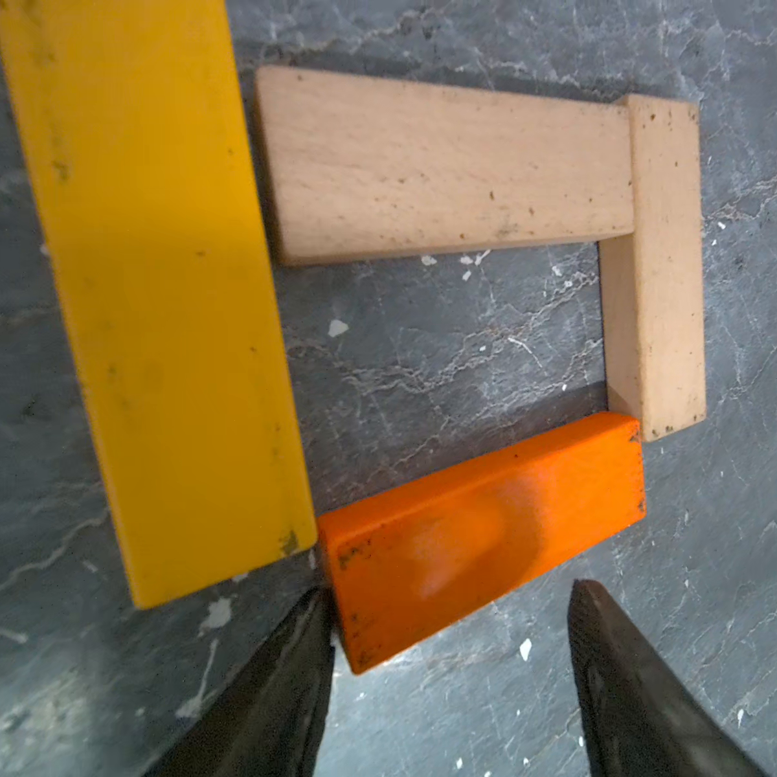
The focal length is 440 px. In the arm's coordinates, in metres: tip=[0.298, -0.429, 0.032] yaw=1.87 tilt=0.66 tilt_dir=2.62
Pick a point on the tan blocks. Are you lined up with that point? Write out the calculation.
Tan blocks: at (438, 168)
Going straight down, the gripper lands at: (448, 611)
Error right in the picture ~ -0.005 m
Error up in the picture ~ 0.089 m
Picture right, in the arm's axes = (cos(yaw), sin(yaw)) = (cos(1.87), sin(1.87)) = (-0.295, 0.956)
Picture up, in the arm's axes = (-sin(yaw), cos(yaw)) = (-0.956, -0.295)
Move = error right * picture right + error up * picture up = -0.005 * (-0.295, 0.956) + 0.089 * (-0.956, -0.295) = (-0.084, -0.031) m
New position = tip + move = (0.298, -0.429) + (-0.084, -0.031) = (0.214, -0.460) m
Distance to move = sqrt((-0.084)**2 + (-0.031)**2) = 0.090 m
Lined up (within 0.02 m)? 0.090 >= 0.02, so no
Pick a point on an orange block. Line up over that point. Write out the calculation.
Orange block: at (480, 526)
Going straight down, the gripper lands at: (448, 611)
Error right in the picture ~ 0.008 m
Error up in the picture ~ 0.018 m
Picture right, in the arm's axes = (cos(yaw), sin(yaw)) = (cos(1.87), sin(1.87)) = (-0.295, 0.956)
Picture up, in the arm's axes = (-sin(yaw), cos(yaw)) = (-0.956, -0.295)
Move = error right * picture right + error up * picture up = 0.008 * (-0.295, 0.956) + 0.018 * (-0.956, -0.295) = (-0.020, 0.002) m
New position = tip + move = (0.298, -0.429) + (-0.020, 0.002) = (0.278, -0.427) m
Distance to move = sqrt((-0.020)**2 + 0.002**2) = 0.02010 m
Lined up before moving (within 0.02 m)? 0.02010 >= 0.02, so no
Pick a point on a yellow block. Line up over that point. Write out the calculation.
Yellow block: at (150, 303)
Going straight down, the gripper lands at: (448, 611)
Error right in the picture ~ -0.053 m
Error up in the picture ~ 0.061 m
Picture right, in the arm's axes = (cos(yaw), sin(yaw)) = (cos(1.87), sin(1.87)) = (-0.295, 0.956)
Picture up, in the arm's axes = (-sin(yaw), cos(yaw)) = (-0.956, -0.295)
Move = error right * picture right + error up * picture up = -0.053 * (-0.295, 0.956) + 0.061 * (-0.956, -0.295) = (-0.043, -0.069) m
New position = tip + move = (0.298, -0.429) + (-0.043, -0.069) = (0.255, -0.498) m
Distance to move = sqrt((-0.043)**2 + (-0.069)**2) = 0.081 m
Lined up before moving (within 0.02 m)? 0.081 >= 0.02, so no
